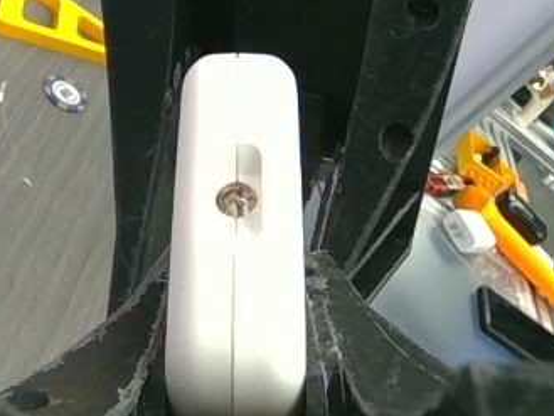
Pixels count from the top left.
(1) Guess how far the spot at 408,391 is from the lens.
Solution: The camera is 2.9 inches from the spot at 408,391.
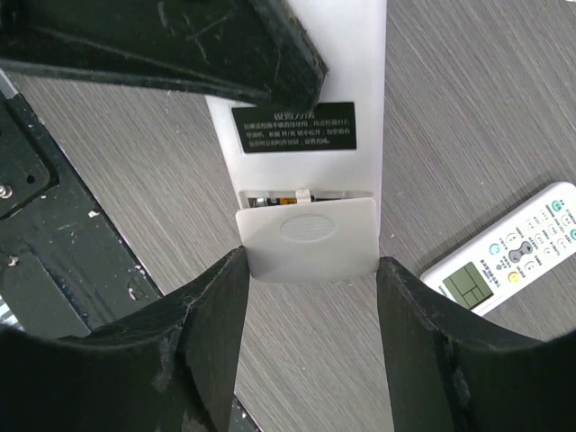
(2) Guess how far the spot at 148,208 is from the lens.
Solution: The camera is 12.0 inches from the spot at 148,208.
